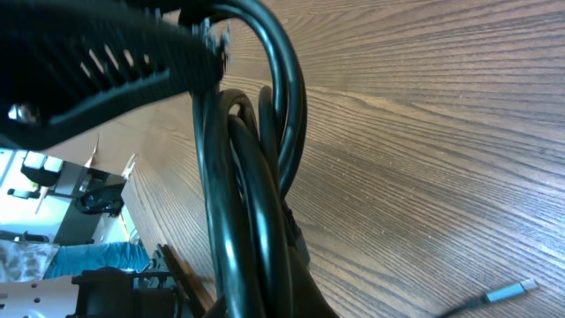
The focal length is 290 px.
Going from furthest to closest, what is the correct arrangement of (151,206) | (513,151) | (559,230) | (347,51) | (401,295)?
1. (151,206)
2. (347,51)
3. (401,295)
4. (513,151)
5. (559,230)

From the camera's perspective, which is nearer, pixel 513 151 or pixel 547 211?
pixel 547 211

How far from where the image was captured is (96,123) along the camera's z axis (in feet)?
0.323

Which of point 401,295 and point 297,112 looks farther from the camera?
point 401,295

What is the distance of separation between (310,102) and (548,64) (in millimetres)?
250

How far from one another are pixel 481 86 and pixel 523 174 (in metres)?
0.088

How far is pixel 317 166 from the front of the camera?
0.362 m

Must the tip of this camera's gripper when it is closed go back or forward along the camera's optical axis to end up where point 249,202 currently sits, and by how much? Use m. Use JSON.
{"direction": "back", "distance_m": 0.025}

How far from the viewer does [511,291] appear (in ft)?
0.659

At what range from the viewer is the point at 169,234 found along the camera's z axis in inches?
22.61

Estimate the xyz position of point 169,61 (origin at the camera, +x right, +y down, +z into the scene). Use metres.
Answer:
(-0.032, -0.028, 0.083)

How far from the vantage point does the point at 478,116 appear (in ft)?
0.823

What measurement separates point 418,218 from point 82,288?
38.2 cm

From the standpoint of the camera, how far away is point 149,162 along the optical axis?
785 millimetres

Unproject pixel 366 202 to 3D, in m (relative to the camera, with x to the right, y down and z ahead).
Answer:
(0.091, 0.047, 0.300)

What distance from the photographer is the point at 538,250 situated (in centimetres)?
19.8

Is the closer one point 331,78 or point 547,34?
point 547,34

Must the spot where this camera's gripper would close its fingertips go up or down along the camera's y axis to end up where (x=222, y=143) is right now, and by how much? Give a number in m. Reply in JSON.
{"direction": "up", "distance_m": 0.039}

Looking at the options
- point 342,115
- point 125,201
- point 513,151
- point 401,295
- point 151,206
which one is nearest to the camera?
point 513,151

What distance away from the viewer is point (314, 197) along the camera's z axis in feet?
1.148

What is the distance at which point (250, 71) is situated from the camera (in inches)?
21.82

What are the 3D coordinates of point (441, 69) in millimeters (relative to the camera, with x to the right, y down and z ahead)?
(164, -89, 288)

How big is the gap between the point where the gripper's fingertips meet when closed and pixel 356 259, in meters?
0.219

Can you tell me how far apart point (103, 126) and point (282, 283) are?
0.885m

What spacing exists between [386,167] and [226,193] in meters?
0.260

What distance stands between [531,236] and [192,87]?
24.8 cm

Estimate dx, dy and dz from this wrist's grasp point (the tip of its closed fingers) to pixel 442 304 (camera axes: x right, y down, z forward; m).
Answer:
(0.130, 0.082, 0.131)
